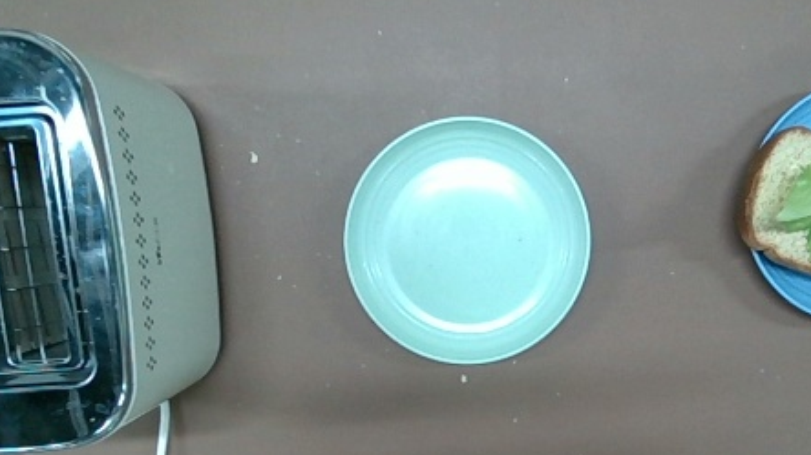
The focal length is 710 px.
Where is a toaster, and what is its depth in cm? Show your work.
Pixel: (75, 158)
Edge pixels: (52, 39), (52, 448)
Size in the image = 448 - 39 = 409 px
Physical size ≈ 24.1 cm
Distance = focal length * physical size / size in the image = 710 * 24.1 / 409 = 41.8 cm
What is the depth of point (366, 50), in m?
0.568
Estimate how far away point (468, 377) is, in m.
0.609
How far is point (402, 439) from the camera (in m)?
0.616
